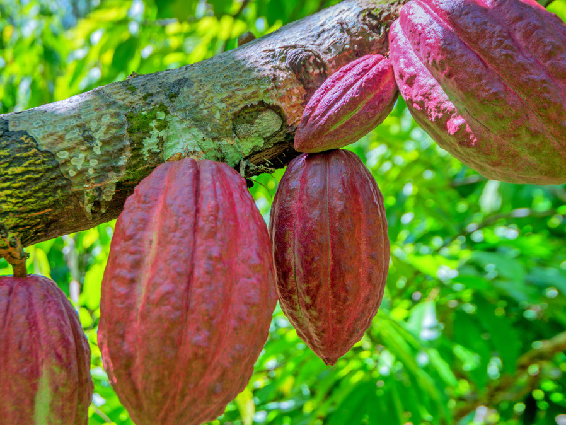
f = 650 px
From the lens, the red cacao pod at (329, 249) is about 0.447 m away.
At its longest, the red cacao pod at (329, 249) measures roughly 0.150 m.
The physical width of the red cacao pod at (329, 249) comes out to 0.081 m.
